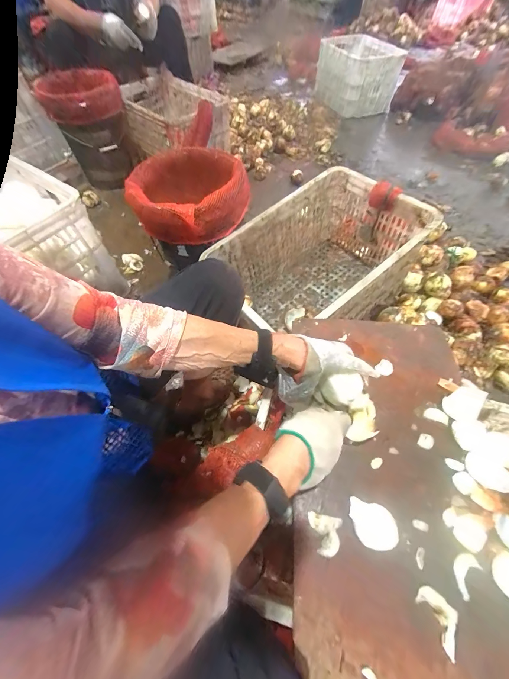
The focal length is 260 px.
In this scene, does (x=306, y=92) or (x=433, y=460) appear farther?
(x=306, y=92)

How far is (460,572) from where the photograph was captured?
32.2 centimetres

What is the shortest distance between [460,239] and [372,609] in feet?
3.980

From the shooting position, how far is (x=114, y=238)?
1197mm

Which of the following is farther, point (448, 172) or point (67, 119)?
point (448, 172)

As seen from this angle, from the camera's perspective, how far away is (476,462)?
0.382m

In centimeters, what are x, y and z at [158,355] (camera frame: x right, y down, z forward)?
(-11.5, 1.9, 31.0)

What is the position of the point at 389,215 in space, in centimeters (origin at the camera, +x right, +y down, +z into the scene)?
(38.3, -35.1, 73.4)

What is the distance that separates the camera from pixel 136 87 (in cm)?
138.9

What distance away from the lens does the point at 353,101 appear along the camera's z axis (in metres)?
1.783

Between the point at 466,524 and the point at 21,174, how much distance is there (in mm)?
1134

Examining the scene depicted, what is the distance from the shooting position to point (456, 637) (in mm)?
295

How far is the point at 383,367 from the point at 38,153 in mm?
1540

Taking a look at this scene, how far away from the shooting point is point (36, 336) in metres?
0.228

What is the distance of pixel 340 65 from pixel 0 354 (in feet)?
8.114

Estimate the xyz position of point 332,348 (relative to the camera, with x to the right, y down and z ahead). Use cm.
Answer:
(11.6, 1.4, 38.8)

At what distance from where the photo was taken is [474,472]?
1.235 ft

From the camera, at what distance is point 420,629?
299 mm

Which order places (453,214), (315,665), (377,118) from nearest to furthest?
(315,665), (453,214), (377,118)

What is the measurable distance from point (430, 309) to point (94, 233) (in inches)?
39.11

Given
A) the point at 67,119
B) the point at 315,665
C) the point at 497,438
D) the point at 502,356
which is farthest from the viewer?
the point at 67,119

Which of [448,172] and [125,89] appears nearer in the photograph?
[125,89]

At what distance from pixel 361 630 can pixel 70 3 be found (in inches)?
86.66
